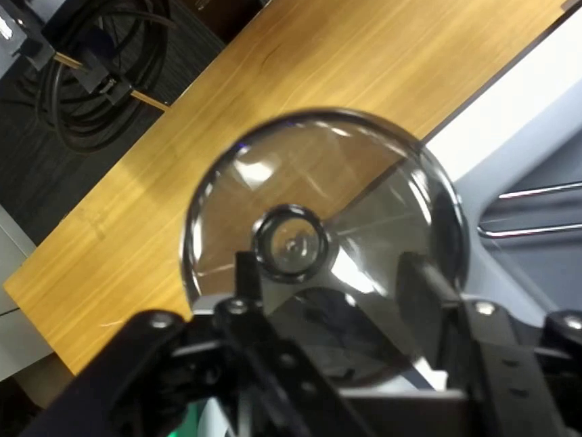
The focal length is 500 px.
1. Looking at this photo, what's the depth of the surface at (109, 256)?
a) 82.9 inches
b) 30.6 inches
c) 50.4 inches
b) 30.6 inches
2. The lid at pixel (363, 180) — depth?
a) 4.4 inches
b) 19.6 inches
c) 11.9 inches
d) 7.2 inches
d) 7.2 inches
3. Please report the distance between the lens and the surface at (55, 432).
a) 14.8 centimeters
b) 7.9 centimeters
b) 7.9 centimeters
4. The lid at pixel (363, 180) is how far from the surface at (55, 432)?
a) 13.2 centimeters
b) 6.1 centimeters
a) 13.2 centimeters
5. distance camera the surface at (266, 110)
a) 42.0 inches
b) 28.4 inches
b) 28.4 inches
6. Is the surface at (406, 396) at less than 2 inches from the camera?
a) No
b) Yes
a) No
